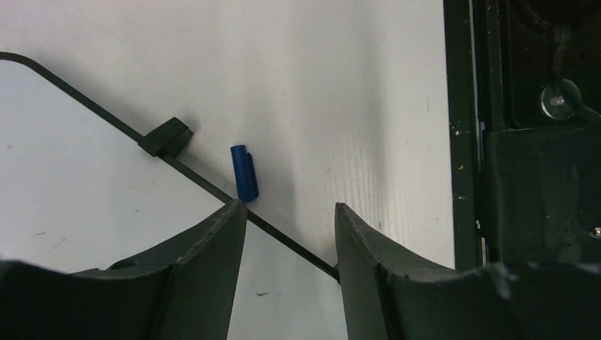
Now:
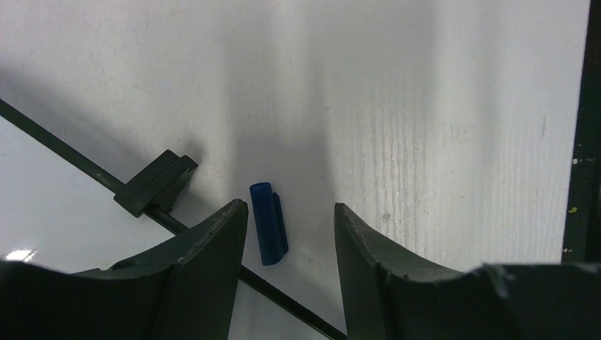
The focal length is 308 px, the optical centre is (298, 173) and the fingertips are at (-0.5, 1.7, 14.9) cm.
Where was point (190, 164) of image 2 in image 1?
[189, 130]
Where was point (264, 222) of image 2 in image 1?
[240, 173]
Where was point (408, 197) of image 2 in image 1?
[343, 155]
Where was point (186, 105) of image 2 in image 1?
[186, 92]
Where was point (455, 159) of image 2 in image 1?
[373, 127]
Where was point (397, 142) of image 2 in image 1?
[333, 116]
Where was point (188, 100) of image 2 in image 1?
[188, 88]
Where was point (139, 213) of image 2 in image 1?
[154, 155]
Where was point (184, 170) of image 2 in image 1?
[184, 131]
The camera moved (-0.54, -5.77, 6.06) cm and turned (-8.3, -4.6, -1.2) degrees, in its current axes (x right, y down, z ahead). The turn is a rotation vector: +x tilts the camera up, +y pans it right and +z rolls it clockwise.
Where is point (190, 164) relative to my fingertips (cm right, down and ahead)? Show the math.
Match in image 1: (189, 130)
Lens distortion: small
Corrected for the turn = (189, 130) rotated by (8.3, 4.6, 1.2) degrees = (215, 83)
Shift in y = 83 - 164 = -81 px
Pixels from centre = 83 - 173 = -90 px
Depth = (focal length * move down - pixels from centre * move ahead) / shift = (308 * (-5.77) - (-90) * 6.06) / (-81) = (-1777.16 - (-545.4)) / (-81) = -1231.76 / (-81) = 15.2 cm
Right of the camera = (x - centre x) * depth / focal length = (190 - 298) * 15.2 / 308 = -5.3 cm
Down from the camera = (y - centre y) * depth / focal length = (164 - 173) * 15.2 / 308 = -0.4 cm
From the fingertips = (right, down, depth) - fingertips = (-5.3, -0.4, 15.2) - (-0.5, 1.7, 14.9) = (-4.8, -2.1, 0.3) cm
Between the fingers? no
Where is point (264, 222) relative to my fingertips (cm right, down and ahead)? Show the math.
Match in image 1: (240, 173)
Lens distortion: small
Corrected for the turn = (240, 173) rotated by (8.3, 4.6, 1.2) degrees = (265, 127)
Shift in y = 127 - 222 = -95 px
Pixels from centre = 127 - 173 = -46 px
Depth = (focal length * move down - pixels from centre * move ahead) / shift = (308 * (-5.77) - (-46) * 6.06) / (-95) = (-1777.16 - (-278.76)) / (-95) = -1498.4 / (-95) = 15.8 cm
Right of the camera = (x - centre x) * depth / focal length = (264 - 298) * 15.8 / 308 = -1.7 cm
Down from the camera = (y - centre y) * depth / focal length = (222 - 173) * 15.8 / 308 = 2.5 cm
From the fingertips = (right, down, depth) - fingertips = (-1.7, 2.5, 15.8) - (-0.5, 1.7, 14.9) = (-1.2, 0.8, 0.9) cm
Between the fingers? maybe
